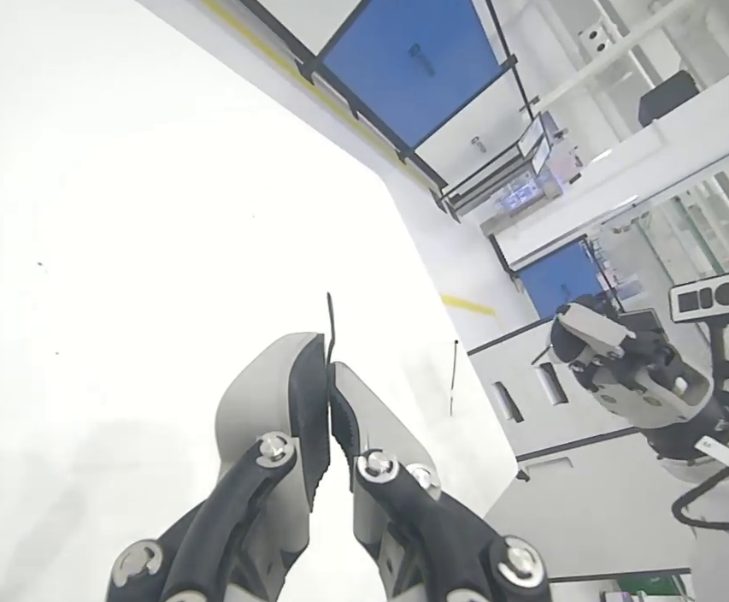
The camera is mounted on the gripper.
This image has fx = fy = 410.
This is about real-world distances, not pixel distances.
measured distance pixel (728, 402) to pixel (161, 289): 43 centimeters
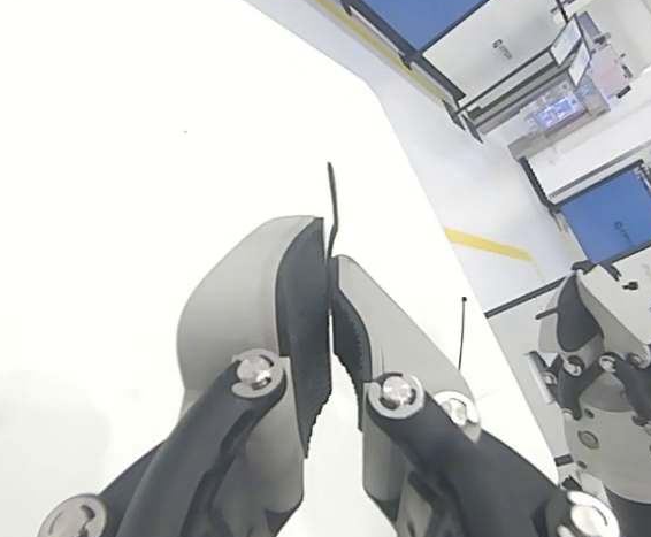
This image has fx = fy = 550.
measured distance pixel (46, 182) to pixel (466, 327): 47 centimeters
